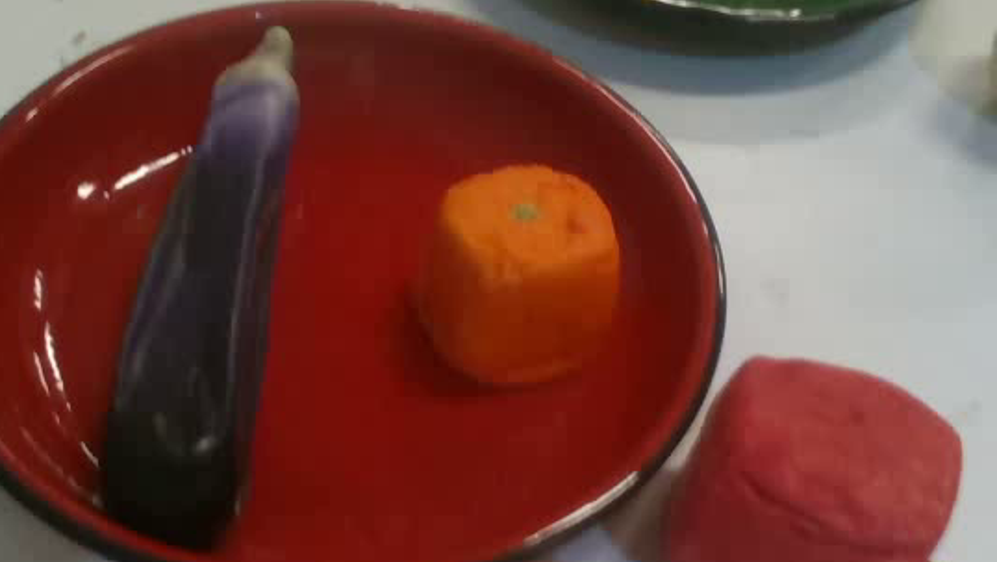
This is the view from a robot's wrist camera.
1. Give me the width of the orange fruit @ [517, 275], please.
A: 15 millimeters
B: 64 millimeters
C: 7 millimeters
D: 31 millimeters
B
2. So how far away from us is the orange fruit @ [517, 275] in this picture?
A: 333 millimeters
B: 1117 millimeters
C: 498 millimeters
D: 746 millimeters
A
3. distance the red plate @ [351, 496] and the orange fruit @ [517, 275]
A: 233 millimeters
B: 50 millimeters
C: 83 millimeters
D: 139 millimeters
C
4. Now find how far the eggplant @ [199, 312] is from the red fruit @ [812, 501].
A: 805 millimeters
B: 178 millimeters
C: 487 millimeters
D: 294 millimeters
B
